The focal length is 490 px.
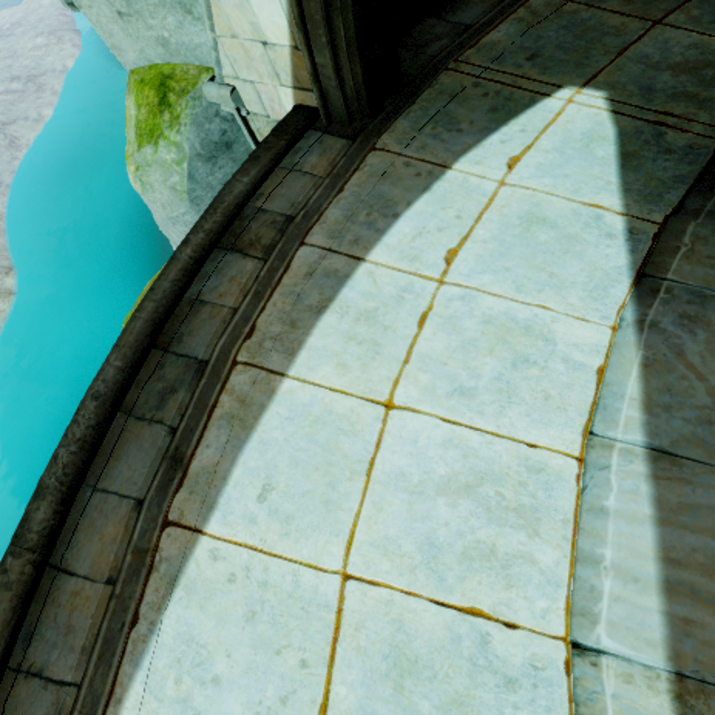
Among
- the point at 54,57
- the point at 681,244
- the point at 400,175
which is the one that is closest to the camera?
the point at 681,244

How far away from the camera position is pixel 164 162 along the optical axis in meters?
5.39

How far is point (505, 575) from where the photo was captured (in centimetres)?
231

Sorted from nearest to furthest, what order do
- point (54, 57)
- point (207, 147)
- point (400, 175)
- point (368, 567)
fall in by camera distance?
point (368, 567) → point (400, 175) → point (207, 147) → point (54, 57)

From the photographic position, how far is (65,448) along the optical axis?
10.1ft

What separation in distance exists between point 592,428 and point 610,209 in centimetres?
134

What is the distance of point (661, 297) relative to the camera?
2662 mm

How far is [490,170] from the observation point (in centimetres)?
332

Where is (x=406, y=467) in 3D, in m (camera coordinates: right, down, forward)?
(0.23, 0.53, 2.60)

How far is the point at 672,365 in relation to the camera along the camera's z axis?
8.23 ft

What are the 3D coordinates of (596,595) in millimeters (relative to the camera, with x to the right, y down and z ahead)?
(937, 927, 2205)

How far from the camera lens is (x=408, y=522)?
8.16 feet

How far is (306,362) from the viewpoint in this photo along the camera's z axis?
3.02 metres

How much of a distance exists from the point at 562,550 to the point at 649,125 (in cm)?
260

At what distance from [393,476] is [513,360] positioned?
2.86 ft

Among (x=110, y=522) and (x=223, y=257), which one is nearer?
(x=110, y=522)

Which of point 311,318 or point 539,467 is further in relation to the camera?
point 311,318

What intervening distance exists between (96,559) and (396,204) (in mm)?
2875

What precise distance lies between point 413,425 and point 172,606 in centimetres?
153

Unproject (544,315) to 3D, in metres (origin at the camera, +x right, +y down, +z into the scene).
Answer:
(0.99, -0.24, 2.77)

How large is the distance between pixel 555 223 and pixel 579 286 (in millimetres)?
466

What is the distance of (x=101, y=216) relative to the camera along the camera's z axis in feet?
105

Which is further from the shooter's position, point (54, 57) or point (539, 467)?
point (54, 57)
